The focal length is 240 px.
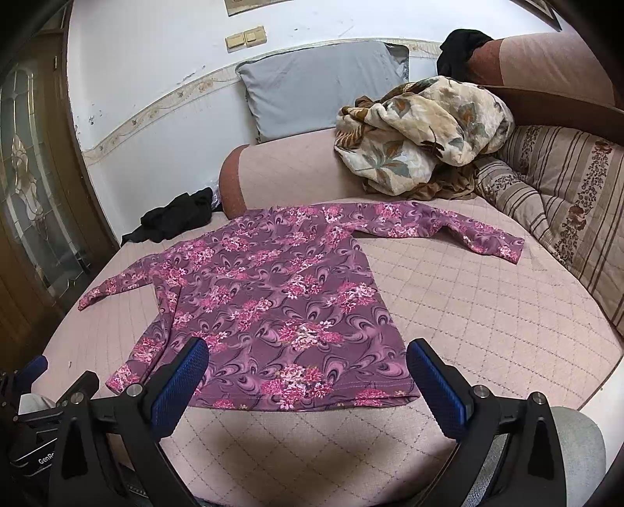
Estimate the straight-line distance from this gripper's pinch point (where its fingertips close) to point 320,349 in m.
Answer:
0.151

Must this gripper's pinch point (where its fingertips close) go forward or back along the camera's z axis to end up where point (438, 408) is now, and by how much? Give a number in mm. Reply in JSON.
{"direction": "back", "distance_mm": 59}

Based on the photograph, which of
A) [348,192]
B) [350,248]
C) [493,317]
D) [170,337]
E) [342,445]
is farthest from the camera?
[348,192]

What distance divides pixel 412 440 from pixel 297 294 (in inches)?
10.27

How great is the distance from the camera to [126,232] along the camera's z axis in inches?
44.99

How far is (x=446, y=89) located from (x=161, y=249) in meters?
0.979

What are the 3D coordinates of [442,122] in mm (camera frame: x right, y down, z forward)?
(341, -371, 455)

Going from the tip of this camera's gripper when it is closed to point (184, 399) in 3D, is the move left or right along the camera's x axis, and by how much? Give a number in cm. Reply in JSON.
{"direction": "left", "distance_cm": 5.1}

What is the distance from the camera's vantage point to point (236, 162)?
77.6cm

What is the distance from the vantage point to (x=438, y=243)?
0.420 metres

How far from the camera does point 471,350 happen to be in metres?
0.226

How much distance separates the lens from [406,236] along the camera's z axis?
462 mm

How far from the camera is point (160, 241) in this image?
2.376 ft

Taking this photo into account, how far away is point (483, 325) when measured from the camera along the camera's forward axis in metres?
0.247

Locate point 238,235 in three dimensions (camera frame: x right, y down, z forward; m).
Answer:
(-0.175, -0.081, 0.577)

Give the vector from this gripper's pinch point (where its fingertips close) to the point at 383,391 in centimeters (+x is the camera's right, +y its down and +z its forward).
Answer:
(7.0, 8.1, 7.0)

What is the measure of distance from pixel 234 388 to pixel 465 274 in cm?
37.7

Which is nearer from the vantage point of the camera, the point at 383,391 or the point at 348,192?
the point at 383,391

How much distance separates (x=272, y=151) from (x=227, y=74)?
0.498m

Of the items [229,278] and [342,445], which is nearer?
[342,445]

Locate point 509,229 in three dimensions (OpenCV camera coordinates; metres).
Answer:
(0.447, -0.086, 0.391)

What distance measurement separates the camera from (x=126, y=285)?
51.7 centimetres

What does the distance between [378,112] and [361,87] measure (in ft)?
1.050

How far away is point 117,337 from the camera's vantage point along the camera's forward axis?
1.160 feet

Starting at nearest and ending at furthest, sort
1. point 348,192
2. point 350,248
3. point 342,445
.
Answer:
point 342,445
point 350,248
point 348,192

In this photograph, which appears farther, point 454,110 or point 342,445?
point 454,110

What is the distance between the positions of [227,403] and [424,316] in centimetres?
27.0
